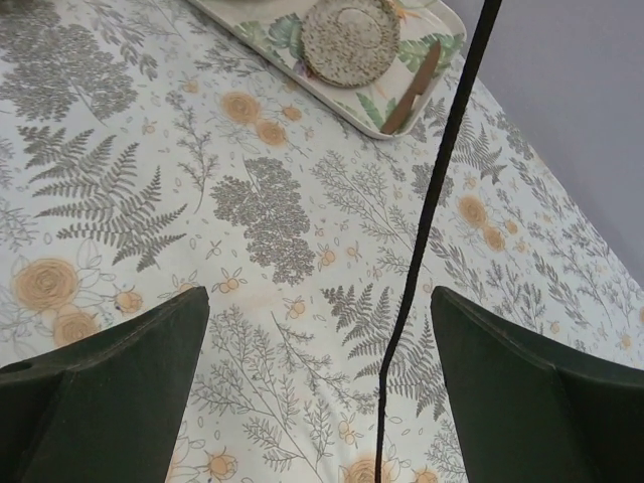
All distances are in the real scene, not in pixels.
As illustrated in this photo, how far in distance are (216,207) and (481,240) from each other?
0.982ft

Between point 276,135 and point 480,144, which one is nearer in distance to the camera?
point 276,135

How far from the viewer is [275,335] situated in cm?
33.2

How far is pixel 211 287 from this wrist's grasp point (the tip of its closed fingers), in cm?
20.1

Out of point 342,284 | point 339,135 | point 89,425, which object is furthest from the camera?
point 339,135

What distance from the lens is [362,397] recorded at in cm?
33.9

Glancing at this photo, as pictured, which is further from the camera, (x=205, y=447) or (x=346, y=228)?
(x=346, y=228)

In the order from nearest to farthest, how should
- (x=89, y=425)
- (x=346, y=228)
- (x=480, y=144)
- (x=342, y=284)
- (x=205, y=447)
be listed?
(x=89, y=425) → (x=205, y=447) → (x=342, y=284) → (x=346, y=228) → (x=480, y=144)

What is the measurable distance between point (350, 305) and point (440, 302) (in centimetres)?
23.4

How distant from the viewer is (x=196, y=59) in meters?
0.408

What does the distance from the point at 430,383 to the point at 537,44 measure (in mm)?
469

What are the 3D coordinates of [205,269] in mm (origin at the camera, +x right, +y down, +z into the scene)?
(-98, 20, 332)

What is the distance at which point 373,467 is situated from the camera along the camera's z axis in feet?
1.055

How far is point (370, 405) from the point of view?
1.114 ft

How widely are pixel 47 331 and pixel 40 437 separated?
263 millimetres

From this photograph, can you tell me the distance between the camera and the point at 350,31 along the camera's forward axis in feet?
1.607

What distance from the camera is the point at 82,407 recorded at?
0.071 meters

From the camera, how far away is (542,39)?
20.42 inches

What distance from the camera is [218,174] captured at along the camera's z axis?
14.50 inches

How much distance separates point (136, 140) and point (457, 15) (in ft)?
1.657

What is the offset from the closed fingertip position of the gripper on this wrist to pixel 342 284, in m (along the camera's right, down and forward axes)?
(0.020, 0.017, 0.224)

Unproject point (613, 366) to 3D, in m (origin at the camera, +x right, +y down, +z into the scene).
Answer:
(0.057, 0.023, 0.076)

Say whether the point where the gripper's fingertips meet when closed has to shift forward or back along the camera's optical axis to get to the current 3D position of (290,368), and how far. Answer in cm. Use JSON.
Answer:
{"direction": "forward", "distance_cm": 17.8}

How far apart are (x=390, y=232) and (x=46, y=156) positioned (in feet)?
1.041

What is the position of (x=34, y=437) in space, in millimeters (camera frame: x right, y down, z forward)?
(-44, 29, 60)

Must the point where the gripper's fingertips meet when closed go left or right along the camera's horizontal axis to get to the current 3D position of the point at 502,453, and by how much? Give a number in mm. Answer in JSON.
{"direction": "right", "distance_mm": 43}

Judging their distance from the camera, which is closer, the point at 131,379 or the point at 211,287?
the point at 131,379
